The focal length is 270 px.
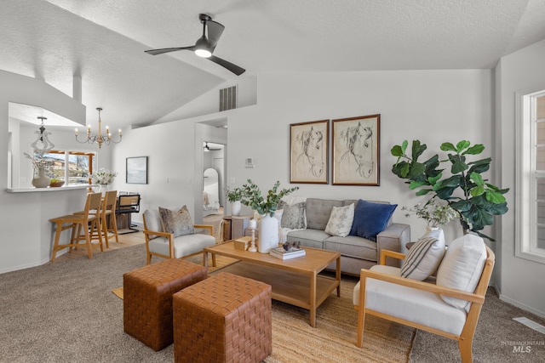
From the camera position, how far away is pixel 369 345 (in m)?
1.97

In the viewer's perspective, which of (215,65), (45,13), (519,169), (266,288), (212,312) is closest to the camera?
(212,312)

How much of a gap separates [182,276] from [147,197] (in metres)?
5.49

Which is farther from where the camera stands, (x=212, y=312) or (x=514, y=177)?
(x=514, y=177)

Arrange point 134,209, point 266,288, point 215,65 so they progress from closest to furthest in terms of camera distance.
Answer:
point 266,288, point 215,65, point 134,209

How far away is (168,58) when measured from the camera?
185 inches

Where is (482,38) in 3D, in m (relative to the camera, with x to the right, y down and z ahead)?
(2.00, -1.36, 2.52)

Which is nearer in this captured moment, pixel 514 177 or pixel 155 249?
pixel 514 177

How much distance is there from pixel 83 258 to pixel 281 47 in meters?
4.25

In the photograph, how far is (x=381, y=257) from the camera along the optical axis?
8.34 feet

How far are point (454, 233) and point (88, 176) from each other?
872 cm

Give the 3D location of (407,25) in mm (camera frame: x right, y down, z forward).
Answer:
(1295, -1495, 2543)

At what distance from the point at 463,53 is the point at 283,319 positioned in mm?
3317

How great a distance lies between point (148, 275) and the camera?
6.69 feet

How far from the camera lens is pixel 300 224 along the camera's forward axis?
13.0 feet

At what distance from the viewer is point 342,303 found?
8.61 ft

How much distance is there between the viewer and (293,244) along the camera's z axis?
2.72 m

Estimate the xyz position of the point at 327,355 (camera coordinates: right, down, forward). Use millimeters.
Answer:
(386, 1227, 1863)

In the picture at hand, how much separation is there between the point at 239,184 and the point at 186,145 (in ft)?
5.87

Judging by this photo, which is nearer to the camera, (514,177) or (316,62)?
(514,177)

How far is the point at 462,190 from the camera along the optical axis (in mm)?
3143

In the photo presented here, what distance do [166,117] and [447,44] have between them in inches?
244

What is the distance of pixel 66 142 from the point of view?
7.00m
